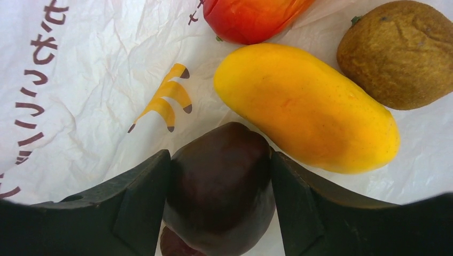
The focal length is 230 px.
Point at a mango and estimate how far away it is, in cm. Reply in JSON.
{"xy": [327, 125], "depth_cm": 13.0}
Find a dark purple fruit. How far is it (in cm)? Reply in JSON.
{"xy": [219, 210], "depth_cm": 12.1}
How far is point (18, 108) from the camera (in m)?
0.200
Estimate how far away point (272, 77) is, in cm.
13.5
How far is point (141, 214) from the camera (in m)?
0.095
